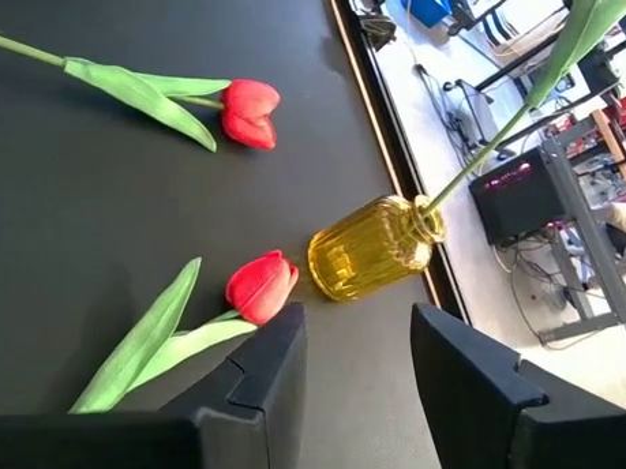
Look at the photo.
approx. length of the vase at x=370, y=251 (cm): 10
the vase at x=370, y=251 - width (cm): 6
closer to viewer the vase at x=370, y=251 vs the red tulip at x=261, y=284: red tulip
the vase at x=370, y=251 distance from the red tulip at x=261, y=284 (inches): 3
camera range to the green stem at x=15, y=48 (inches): 9
